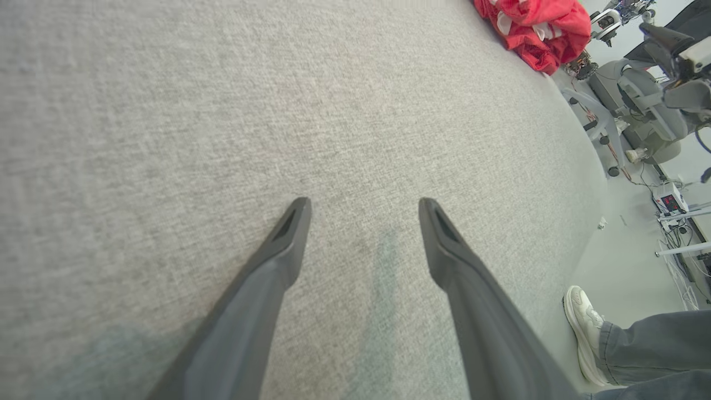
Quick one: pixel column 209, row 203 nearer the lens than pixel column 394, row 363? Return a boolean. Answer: true
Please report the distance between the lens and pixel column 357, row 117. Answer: 0.127 metres
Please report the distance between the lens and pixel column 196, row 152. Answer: 0.084 metres
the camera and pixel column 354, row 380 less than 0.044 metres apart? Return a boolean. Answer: false
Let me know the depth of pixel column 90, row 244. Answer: 0.063 metres
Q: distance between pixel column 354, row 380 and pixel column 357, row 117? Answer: 0.106 metres
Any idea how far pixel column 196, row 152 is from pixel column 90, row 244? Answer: 0.036 metres
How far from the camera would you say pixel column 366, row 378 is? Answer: 0.094 metres
